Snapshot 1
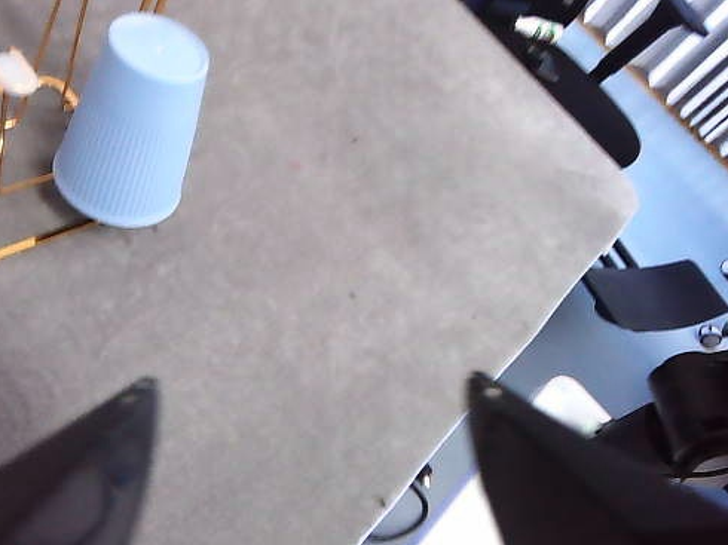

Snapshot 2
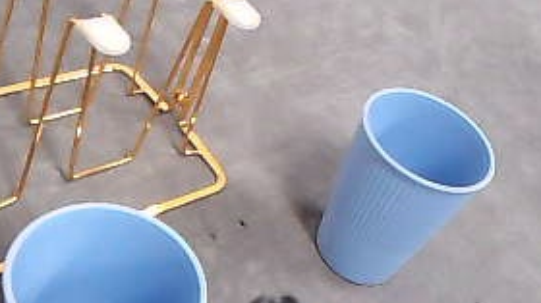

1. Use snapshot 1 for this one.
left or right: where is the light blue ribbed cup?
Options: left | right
left
